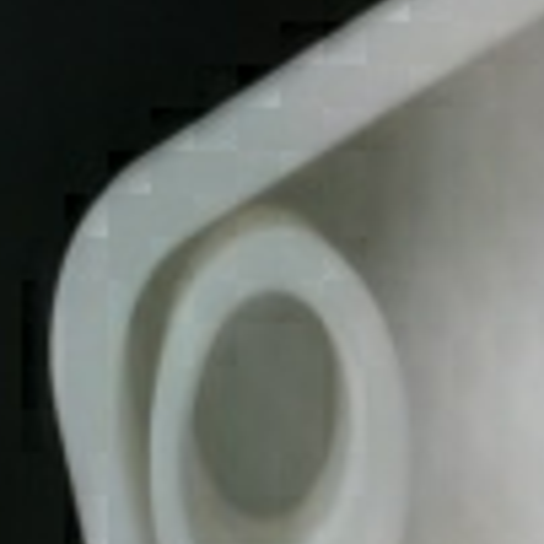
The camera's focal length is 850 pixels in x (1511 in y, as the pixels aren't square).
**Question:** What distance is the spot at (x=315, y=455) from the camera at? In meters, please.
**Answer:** Maybe 0.14 meters.

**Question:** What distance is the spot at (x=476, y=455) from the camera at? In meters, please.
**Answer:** I'd say 0.14 meters.

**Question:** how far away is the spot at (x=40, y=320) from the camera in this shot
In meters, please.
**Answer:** I'd estimate 0.13 meters.

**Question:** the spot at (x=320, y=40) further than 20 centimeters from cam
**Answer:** no

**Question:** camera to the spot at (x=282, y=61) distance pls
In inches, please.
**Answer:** The camera is 5 inches from the spot at (x=282, y=61).

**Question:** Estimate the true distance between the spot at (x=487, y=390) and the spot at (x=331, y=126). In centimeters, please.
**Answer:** That's roughly 5 centimeters.

